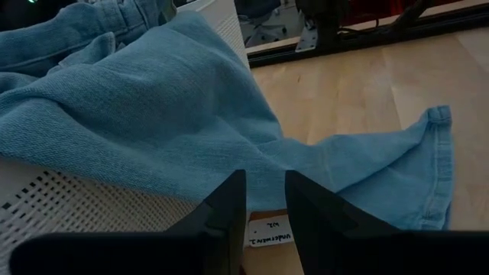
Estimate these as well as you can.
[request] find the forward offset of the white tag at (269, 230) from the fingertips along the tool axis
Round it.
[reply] 5 in
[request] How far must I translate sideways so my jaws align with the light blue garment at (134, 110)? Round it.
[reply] 3 in to the left
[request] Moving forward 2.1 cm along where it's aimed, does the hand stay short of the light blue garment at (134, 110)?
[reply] Yes
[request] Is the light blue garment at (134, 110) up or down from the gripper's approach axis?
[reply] Up
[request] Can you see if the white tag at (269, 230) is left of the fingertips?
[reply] No
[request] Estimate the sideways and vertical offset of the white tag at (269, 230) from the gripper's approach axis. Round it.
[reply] 1 in to the right, 5 in down
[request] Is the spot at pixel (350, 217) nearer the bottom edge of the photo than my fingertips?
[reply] Yes
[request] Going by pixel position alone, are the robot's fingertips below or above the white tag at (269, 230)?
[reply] Above
